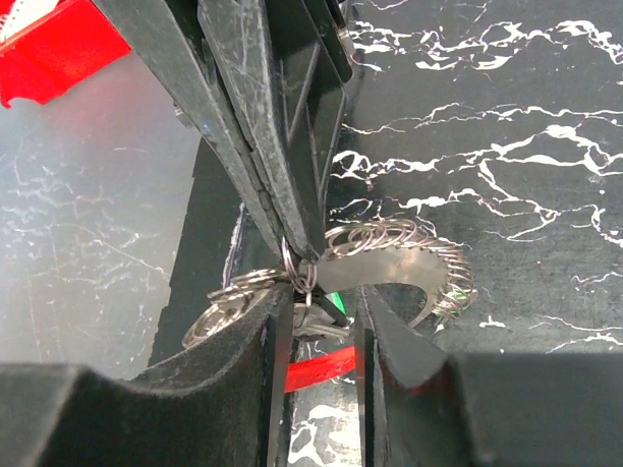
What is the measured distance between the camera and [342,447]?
28.8 cm

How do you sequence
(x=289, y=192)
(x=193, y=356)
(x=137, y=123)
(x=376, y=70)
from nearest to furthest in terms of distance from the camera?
1. (x=193, y=356)
2. (x=289, y=192)
3. (x=376, y=70)
4. (x=137, y=123)

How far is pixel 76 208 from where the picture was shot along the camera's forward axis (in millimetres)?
457

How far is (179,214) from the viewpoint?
409mm

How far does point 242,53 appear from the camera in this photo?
0.124 m

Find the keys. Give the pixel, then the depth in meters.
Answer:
(317, 323), 0.154 meters

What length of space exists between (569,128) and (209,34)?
0.303 m

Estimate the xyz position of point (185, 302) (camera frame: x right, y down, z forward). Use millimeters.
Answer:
(-102, 57, 370)

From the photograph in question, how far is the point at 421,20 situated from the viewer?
1.354 feet

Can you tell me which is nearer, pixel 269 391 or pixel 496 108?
pixel 269 391

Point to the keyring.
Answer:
(390, 241)

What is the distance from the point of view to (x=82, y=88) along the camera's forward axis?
1.748 feet

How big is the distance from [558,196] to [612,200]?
0.035 m

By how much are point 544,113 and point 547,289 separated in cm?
14.5

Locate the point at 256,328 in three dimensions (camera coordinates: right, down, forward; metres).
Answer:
(-0.012, 0.021, 0.100)

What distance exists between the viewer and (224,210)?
395mm

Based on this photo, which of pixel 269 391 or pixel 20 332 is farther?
pixel 20 332

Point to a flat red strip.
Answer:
[319,369]

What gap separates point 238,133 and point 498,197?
0.814 ft

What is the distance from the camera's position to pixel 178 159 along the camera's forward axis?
43.8cm
